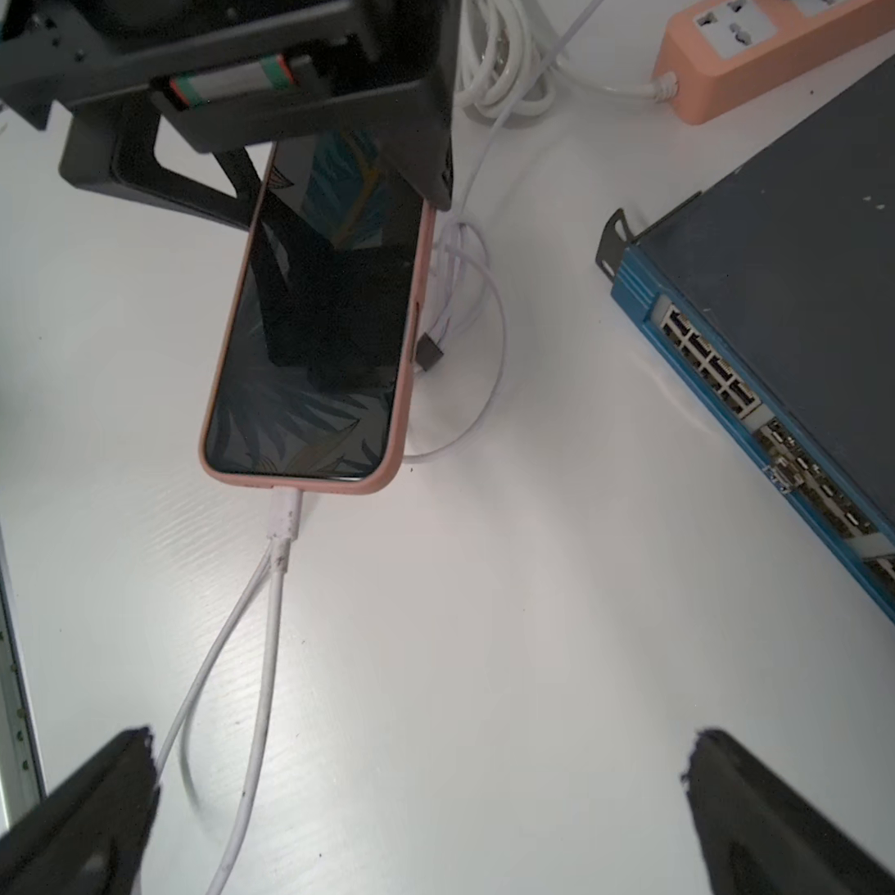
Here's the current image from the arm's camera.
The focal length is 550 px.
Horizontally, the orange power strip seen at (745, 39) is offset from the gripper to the right.
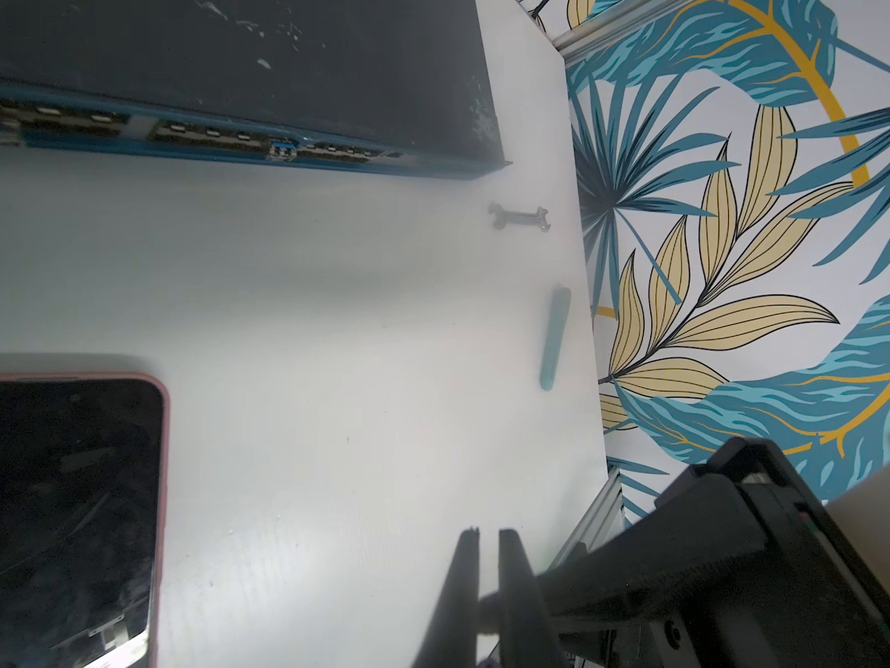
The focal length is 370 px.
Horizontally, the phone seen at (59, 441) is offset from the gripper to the left.
